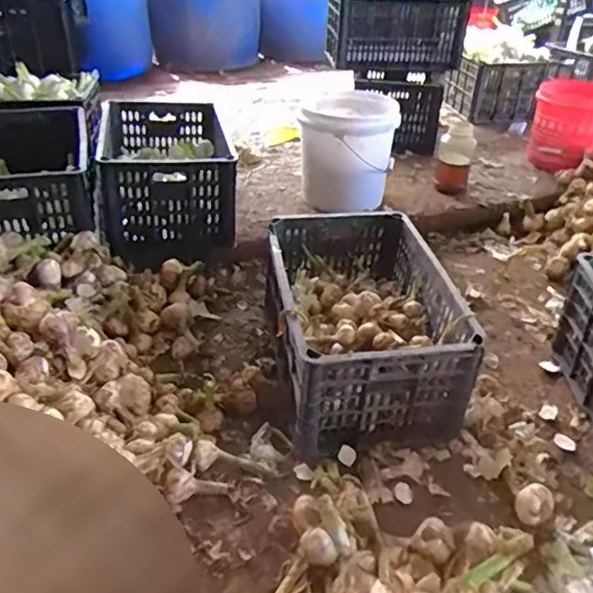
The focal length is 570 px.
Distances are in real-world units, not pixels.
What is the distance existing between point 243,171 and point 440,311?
823 mm

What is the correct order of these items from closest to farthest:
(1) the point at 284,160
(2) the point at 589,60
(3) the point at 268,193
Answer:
(3) the point at 268,193
(1) the point at 284,160
(2) the point at 589,60

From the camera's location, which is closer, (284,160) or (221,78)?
(284,160)

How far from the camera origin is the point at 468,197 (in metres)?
1.576

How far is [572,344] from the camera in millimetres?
1093

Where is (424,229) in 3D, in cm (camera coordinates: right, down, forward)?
(32.9, -17.2, 146.2)

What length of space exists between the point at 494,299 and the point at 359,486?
0.637 meters

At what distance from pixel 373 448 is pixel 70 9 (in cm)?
154.4

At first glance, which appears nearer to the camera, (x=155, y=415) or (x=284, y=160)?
(x=155, y=415)

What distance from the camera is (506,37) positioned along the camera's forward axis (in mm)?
2030

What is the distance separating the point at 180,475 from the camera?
2.744ft

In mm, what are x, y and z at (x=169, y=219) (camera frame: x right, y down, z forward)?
(-273, -166, 1220)

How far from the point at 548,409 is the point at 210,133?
40.03 inches

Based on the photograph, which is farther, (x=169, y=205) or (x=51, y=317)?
(x=169, y=205)

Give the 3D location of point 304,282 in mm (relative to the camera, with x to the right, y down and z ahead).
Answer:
(17, -28, 1184)

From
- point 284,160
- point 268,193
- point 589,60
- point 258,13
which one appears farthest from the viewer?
point 258,13

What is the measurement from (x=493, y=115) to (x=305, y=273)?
1245mm

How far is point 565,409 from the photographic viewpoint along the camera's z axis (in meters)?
1.047

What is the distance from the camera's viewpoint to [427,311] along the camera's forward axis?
1.047 m

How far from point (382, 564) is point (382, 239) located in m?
0.654

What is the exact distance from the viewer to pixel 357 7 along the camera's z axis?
168.5 centimetres

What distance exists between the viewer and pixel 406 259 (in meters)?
1.157

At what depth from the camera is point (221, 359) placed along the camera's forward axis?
43.59 inches
